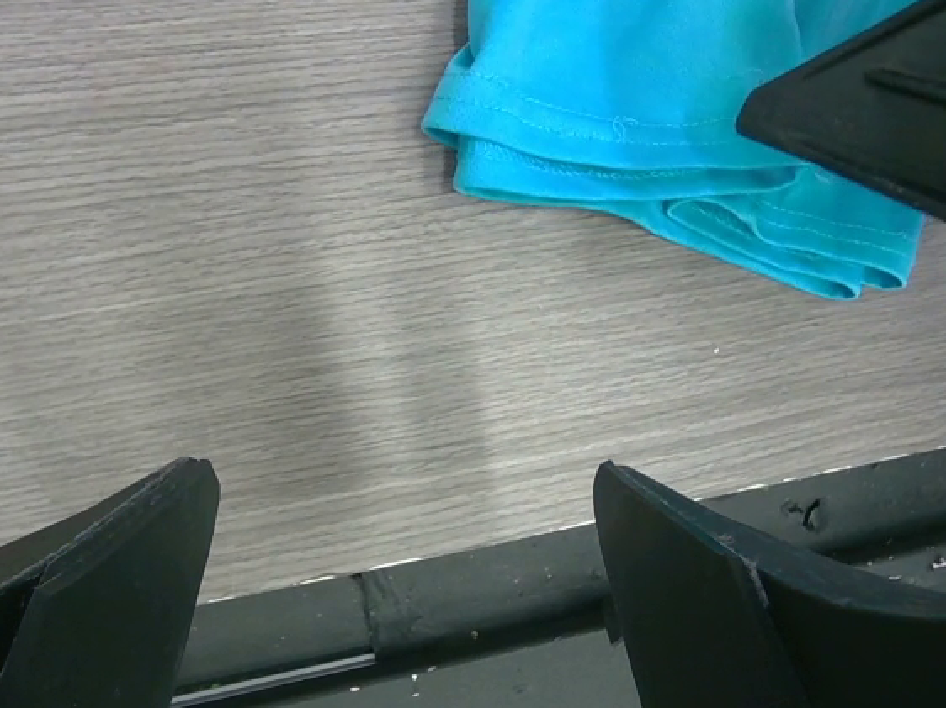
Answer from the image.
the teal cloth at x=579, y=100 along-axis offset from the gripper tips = 13cm
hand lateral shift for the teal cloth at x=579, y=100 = right 6cm
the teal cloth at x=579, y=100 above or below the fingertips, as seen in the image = above
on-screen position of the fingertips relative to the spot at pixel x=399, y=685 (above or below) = above
